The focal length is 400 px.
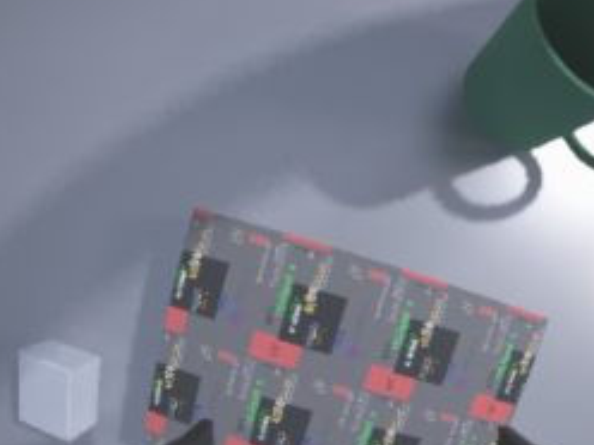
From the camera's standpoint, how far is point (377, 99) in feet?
0.80

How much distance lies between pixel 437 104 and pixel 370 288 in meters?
0.13

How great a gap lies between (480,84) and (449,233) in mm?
93

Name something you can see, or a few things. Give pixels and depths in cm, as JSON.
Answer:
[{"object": "mug", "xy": [542, 92], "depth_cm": 16.3}, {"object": "block", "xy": [58, 388], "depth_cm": 20.2}, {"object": "book", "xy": [336, 372], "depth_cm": 20.0}]

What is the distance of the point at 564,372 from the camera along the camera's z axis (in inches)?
8.65

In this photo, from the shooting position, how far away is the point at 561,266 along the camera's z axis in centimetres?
22.7

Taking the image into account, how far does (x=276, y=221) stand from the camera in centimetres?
24.1

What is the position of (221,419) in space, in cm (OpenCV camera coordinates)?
(-4.4, 10.7, 20.2)

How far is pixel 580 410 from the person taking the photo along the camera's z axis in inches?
8.49

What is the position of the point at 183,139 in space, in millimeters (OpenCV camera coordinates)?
(-72, -54, 249)

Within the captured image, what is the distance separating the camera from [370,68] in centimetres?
24.6

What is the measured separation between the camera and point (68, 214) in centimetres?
25.1

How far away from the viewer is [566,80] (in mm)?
143
